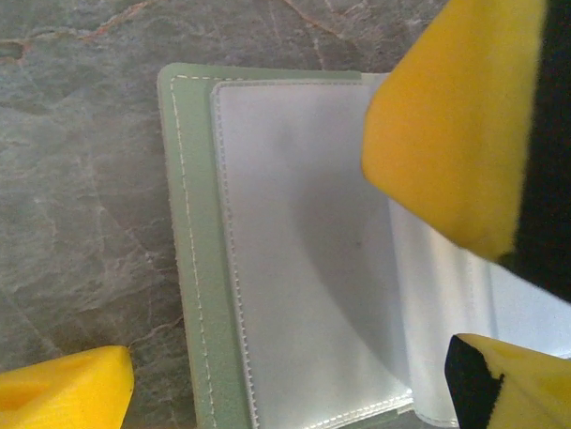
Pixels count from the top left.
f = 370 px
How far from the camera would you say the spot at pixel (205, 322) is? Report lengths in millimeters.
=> 94 millimeters
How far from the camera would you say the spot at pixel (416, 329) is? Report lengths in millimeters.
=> 107 millimeters
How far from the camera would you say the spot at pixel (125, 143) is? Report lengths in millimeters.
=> 97 millimeters
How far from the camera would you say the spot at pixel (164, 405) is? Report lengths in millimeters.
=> 98 millimeters
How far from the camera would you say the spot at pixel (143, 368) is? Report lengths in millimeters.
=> 97 millimeters
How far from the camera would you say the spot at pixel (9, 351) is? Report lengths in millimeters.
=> 89 millimeters
